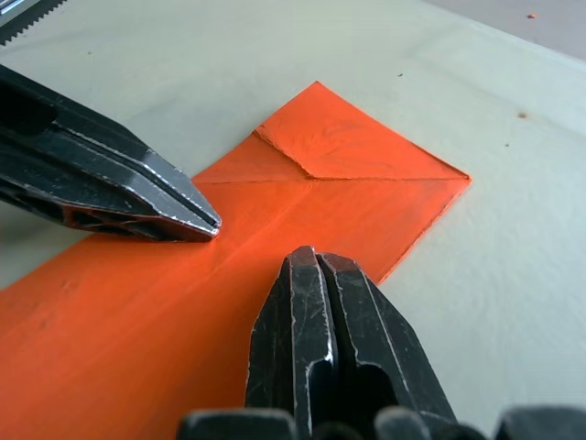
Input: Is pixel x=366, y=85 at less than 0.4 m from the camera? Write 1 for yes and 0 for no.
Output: 1
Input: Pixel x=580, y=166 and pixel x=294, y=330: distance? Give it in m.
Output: Straight line: 0.13 m.
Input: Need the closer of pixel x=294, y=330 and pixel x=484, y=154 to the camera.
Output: I'd say pixel x=294, y=330.
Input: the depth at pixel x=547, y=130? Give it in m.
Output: It's 0.14 m away.
